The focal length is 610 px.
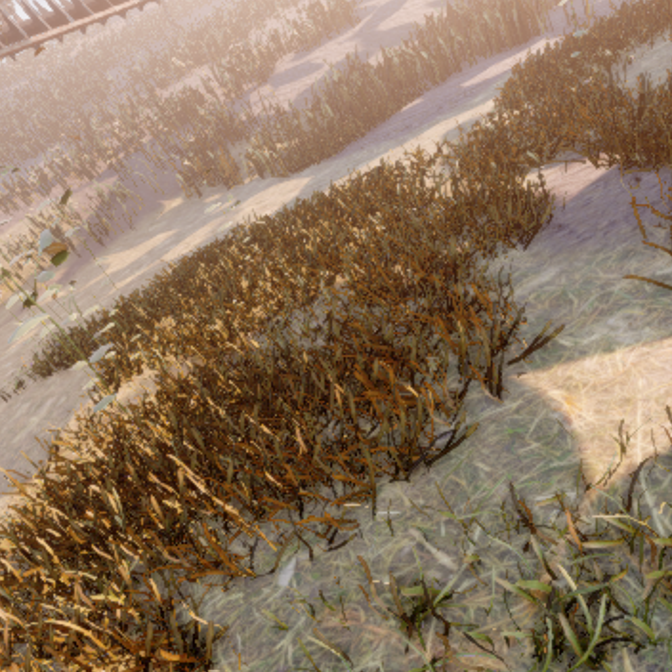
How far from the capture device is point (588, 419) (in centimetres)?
355

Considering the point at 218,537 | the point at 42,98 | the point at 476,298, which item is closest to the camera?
the point at 218,537

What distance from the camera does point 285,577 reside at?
3653mm

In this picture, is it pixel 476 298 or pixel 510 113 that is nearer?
pixel 476 298

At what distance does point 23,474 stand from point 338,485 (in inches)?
218

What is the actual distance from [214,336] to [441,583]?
4.96m

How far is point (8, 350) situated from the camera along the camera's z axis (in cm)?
1588

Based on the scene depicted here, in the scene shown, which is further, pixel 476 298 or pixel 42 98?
pixel 42 98

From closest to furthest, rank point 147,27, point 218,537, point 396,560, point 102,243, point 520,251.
point 396,560, point 218,537, point 520,251, point 102,243, point 147,27

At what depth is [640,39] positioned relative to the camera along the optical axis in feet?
36.6

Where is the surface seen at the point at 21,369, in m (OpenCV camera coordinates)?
(-5.93, 0.74, 12.18)

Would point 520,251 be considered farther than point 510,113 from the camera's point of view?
No

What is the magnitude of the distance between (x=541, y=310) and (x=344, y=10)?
2765cm

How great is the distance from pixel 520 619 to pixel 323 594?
3.98 ft

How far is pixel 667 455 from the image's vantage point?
3005mm

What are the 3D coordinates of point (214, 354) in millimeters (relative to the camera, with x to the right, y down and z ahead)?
(-1426, 271, 7524)

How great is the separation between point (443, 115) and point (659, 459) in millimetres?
12434

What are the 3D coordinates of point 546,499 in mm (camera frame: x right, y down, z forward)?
(1078, 834, 2942)

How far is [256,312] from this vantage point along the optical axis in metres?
8.48

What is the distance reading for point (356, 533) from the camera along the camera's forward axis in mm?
3450

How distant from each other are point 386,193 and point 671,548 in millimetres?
8241

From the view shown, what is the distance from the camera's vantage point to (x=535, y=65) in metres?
12.2

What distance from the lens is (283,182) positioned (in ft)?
56.3
